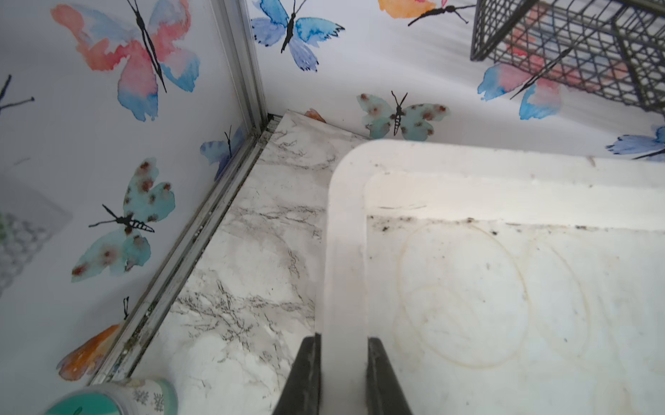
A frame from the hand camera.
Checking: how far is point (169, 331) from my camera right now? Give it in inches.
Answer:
11.9 inches
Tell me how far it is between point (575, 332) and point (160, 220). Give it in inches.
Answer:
17.4 inches
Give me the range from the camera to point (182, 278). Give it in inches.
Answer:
13.4 inches
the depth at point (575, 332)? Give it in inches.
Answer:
4.1 inches
